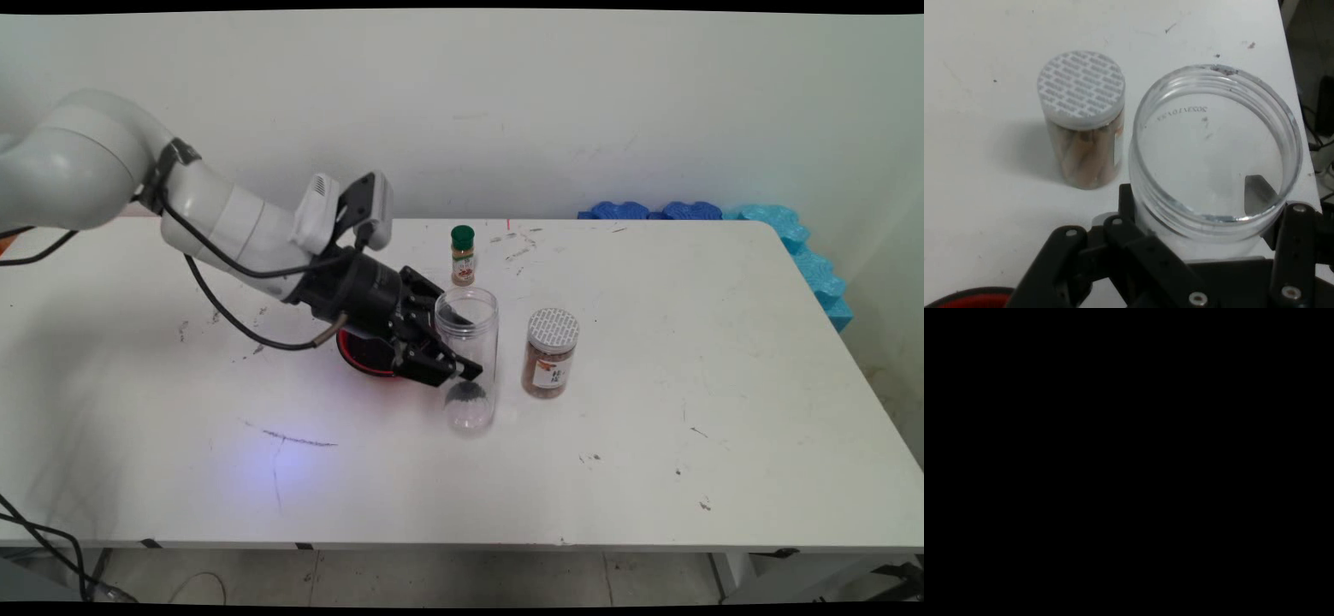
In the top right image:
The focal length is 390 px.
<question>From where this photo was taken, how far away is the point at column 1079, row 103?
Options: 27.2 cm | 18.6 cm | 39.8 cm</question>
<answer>27.2 cm</answer>
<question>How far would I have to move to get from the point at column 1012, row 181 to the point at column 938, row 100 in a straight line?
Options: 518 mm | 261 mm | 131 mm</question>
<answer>131 mm</answer>
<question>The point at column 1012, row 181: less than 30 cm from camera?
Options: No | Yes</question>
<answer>No</answer>
